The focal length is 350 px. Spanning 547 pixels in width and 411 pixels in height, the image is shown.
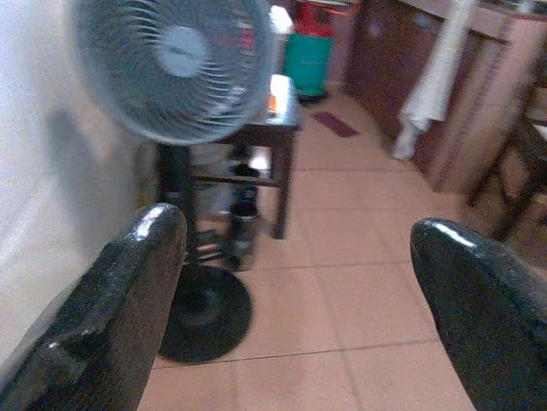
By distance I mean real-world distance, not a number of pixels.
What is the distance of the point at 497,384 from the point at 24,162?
54.5cm

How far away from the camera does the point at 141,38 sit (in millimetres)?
425

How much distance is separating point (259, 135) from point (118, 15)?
51.6 cm

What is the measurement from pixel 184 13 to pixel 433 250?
0.445m

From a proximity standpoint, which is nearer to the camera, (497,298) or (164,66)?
(497,298)

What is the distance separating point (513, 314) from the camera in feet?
0.202

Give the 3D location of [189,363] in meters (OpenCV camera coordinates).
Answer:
(-0.205, 0.374, 0.813)

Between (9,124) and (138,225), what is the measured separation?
46.8 centimetres

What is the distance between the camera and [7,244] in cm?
41.6

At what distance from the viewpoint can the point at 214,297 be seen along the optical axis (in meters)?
0.924

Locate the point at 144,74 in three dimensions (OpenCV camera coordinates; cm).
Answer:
(-17.0, -16.5, 44.5)

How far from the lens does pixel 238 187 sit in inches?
42.92

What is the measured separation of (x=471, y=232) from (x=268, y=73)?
44.9cm

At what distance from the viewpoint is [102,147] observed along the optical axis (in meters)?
0.742

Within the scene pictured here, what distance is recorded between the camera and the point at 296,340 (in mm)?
889

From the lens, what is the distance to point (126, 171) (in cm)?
93.8

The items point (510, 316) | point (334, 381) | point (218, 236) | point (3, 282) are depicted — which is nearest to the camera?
point (510, 316)

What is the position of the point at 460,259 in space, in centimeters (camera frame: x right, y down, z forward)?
(4.1, 1.3, 7.7)

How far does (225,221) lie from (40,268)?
710mm

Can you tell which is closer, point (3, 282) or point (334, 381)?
point (3, 282)

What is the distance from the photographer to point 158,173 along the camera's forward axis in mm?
952

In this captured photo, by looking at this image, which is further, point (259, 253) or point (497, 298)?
point (259, 253)

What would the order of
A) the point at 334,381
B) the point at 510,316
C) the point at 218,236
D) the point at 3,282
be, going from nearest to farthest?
the point at 510,316
the point at 3,282
the point at 334,381
the point at 218,236
